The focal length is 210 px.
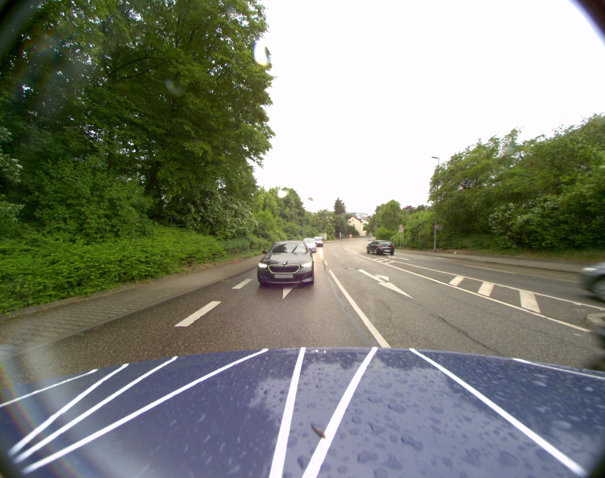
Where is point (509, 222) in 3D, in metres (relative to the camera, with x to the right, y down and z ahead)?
(14.83, -1.38, 15.30)

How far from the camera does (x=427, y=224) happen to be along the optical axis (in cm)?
2646

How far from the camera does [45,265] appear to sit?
466 centimetres

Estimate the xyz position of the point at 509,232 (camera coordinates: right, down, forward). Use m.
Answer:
(14.93, -0.66, 15.43)

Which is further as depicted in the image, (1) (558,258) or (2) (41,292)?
(1) (558,258)

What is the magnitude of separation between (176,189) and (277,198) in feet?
128

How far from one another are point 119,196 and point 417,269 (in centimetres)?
1292

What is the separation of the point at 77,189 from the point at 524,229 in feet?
70.7

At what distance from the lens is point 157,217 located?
12623 mm

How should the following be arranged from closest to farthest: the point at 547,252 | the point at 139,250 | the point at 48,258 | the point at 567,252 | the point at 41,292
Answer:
1. the point at 41,292
2. the point at 48,258
3. the point at 139,250
4. the point at 567,252
5. the point at 547,252

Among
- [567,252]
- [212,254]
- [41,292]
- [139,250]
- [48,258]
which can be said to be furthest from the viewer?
[567,252]

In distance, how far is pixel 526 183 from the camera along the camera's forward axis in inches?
550

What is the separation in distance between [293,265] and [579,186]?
52.3ft

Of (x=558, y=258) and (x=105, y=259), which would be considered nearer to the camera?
(x=105, y=259)

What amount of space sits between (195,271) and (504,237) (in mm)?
20108

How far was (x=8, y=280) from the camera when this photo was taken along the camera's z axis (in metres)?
4.03

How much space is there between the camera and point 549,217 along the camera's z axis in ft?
40.1

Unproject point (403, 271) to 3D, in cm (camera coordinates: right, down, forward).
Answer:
(495, 147, 1055)

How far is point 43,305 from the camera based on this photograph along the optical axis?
4625 millimetres

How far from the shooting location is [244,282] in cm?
831

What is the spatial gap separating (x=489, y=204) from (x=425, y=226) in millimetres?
10287

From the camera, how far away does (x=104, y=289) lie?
5.84 m

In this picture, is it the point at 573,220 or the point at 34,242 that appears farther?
the point at 573,220
